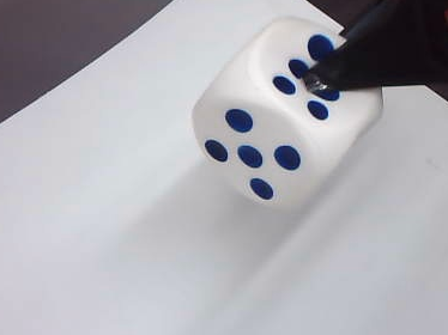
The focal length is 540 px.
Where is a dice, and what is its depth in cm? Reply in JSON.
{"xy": [273, 136], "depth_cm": 27.0}
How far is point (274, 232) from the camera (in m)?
0.417
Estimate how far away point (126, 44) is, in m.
0.484
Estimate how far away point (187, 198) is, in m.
0.416
